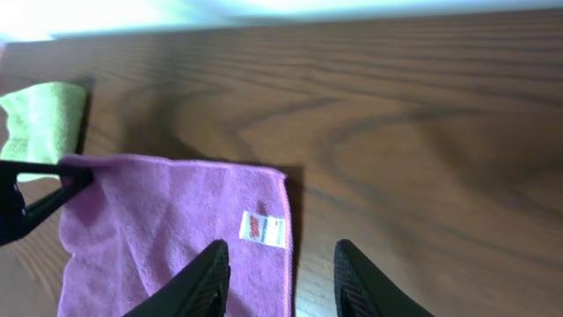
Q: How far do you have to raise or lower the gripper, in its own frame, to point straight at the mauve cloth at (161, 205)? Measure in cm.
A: Shift 8.8 cm down.
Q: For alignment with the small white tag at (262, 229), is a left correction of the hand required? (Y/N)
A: Y.
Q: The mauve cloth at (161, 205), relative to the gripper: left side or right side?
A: Looks like left.
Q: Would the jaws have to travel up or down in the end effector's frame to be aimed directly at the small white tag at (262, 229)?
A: Go down.
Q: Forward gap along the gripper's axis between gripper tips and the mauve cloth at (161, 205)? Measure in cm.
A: That'd be 16.2 cm.
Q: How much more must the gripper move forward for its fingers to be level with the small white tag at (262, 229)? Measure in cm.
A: 10.9 cm.
